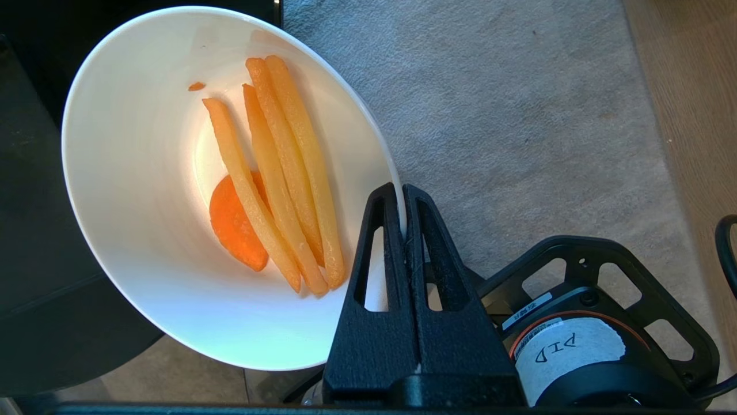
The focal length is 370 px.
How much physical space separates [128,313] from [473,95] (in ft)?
2.12

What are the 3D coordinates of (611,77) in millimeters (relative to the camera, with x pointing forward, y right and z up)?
(662, 432, 237)

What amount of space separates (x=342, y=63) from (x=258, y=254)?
65.3 centimetres

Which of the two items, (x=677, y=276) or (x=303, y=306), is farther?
(x=677, y=276)

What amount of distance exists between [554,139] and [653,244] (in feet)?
0.95

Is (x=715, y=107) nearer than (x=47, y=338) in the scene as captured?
No

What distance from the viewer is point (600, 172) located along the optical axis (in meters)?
0.70

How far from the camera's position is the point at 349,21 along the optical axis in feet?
2.35

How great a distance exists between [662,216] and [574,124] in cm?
24.8

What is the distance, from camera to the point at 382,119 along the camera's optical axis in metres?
0.75

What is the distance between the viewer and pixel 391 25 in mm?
703

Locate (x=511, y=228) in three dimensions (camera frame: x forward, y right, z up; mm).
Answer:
(760, 286, -40)

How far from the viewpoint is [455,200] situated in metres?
0.76

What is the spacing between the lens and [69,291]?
0.42m

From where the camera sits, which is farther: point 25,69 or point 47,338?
point 47,338

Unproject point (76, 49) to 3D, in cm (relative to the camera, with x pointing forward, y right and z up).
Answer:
(35.3, -28.5, 15.4)

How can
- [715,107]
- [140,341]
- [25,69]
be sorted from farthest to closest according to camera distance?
[715,107]
[140,341]
[25,69]

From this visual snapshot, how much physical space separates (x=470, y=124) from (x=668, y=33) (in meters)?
0.36

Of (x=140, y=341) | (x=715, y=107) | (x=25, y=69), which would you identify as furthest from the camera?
(x=715, y=107)

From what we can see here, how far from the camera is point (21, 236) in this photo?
0.41 meters

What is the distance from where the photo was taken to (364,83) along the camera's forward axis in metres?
0.74

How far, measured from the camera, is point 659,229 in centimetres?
71.2

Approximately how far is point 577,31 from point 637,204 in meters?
0.34
